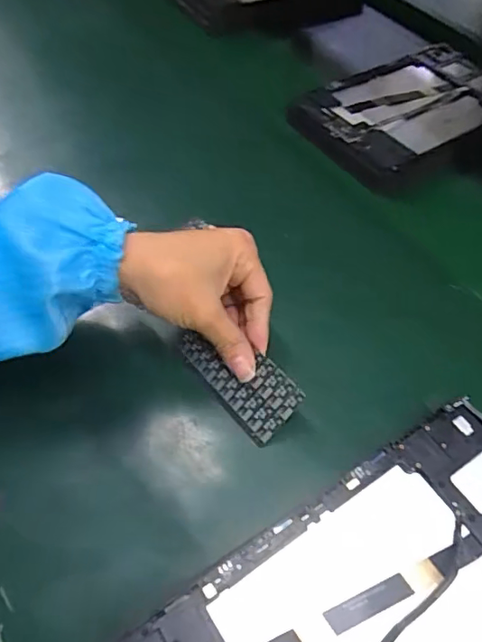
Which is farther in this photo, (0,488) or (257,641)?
(0,488)

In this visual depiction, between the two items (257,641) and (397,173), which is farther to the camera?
(397,173)

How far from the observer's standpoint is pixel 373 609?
0.254 meters

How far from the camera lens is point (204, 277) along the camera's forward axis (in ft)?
1.098

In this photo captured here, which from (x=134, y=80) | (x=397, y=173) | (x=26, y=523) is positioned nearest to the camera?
(x=26, y=523)

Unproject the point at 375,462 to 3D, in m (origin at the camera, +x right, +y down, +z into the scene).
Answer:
(0.082, 0.085, 0.298)

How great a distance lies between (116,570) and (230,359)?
140 mm

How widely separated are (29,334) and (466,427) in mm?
267

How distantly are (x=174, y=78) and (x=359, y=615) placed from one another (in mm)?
832

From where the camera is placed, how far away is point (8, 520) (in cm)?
32.4

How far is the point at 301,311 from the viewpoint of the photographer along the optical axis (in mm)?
411

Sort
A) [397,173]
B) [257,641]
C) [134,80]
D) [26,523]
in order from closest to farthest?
1. [257,641]
2. [26,523]
3. [397,173]
4. [134,80]

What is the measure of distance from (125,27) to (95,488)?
2.503 ft

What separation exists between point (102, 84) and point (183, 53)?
19.7 cm

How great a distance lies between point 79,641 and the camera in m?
0.275

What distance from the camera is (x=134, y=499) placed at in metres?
0.334

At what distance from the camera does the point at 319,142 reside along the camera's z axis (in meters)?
0.538

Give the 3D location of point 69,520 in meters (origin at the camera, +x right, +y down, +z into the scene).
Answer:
(-0.099, 0.121, 0.326)

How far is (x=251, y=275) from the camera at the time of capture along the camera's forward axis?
0.349 metres

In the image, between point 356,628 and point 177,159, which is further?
point 177,159

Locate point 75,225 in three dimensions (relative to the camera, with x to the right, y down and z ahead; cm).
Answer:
(-9.0, -5.2, 32.7)

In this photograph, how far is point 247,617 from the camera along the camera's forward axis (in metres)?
0.257

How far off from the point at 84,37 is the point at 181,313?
30.72 inches
